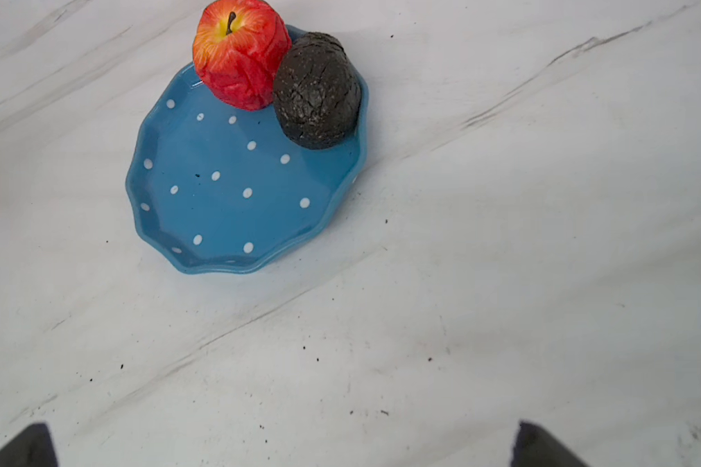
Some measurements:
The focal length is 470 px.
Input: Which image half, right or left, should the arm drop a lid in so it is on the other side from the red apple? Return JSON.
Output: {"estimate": "right"}
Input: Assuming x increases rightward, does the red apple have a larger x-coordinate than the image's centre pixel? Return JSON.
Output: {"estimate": "no"}
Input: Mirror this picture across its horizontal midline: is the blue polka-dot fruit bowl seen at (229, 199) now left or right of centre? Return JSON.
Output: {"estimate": "left"}
